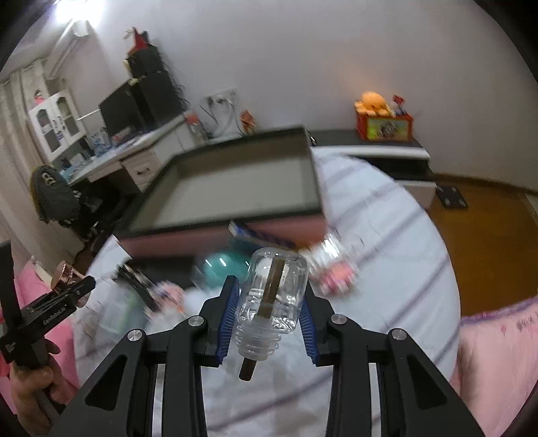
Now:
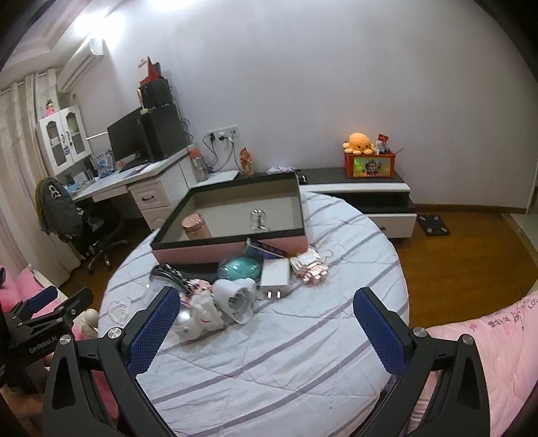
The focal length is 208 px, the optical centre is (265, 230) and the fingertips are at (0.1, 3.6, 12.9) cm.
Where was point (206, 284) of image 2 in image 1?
[177, 292]
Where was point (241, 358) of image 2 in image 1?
[225, 408]
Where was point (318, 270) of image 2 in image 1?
[342, 273]
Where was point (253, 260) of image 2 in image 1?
[243, 254]
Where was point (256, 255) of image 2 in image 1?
[247, 248]
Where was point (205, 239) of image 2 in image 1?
[183, 225]
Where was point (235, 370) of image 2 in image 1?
[217, 423]
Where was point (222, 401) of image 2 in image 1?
out of view
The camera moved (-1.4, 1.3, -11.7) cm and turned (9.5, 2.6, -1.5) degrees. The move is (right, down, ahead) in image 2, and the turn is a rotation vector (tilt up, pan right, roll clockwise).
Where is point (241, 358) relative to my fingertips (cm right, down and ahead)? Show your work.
Same point in image 1: (225, 408)
Lens distortion: too large to triangulate
Estimated depth ≈ 21.2 cm
Right of the camera ≈ -2.8 cm
Down from the camera ≈ 15.1 cm
Offset = (right, down, depth) − fingertips = (-2.8, 15.1, 21.2) − (0.1, 3.6, 12.9) = (-2.9, 11.5, 8.3) cm
Would the fingertips close on that exact spot? no
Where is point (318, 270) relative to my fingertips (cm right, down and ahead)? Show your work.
Same point in image 1: (342, 273)
Lens distortion: small
Corrected for the turn = (342, 273) rotated by (-9.5, -2.6, 1.5) degrees = (333, 312)
Disparity in y = 312 − 270 = 42 px
Pixels from centre = 312 − 230 = 82 px
Depth = (focal length × move down − pixels from centre × move ahead) / disparity = (208 × 1.3 − 82 × (-11.7)) / 42 = (270.4 − (-959.4)) / 42 = 1229.8 / 42 = 29.3 cm
Right of the camera ≈ 7.7 cm
Down from the camera ≈ 5.9 cm
Offset = (right, down, depth) − fingertips = (7.7, 5.9, 29.3) − (0.1, 3.6, 12.9) = (7.6, 2.3, 16.4) cm
Would the fingertips close on that exact spot? no
